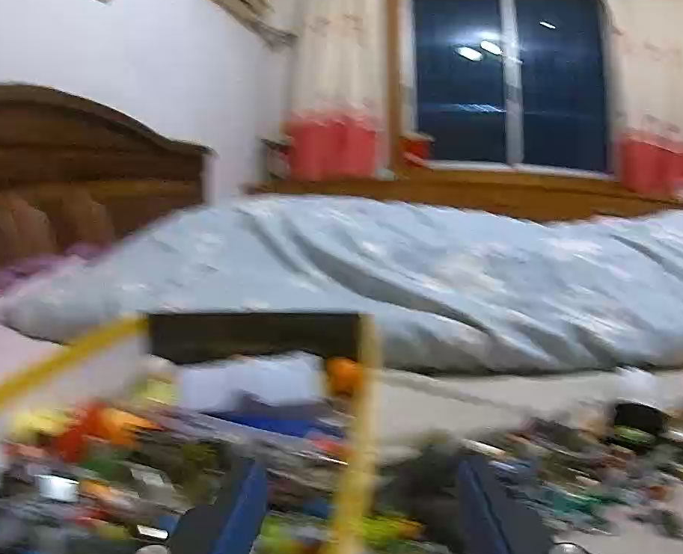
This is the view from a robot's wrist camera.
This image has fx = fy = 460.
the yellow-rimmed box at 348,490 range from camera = 197 millimeters
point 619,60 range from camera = 2223 millimeters
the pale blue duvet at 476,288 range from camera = 690 millimeters
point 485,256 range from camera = 740 millimeters
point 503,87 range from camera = 2682 millimeters
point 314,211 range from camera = 970 millimeters
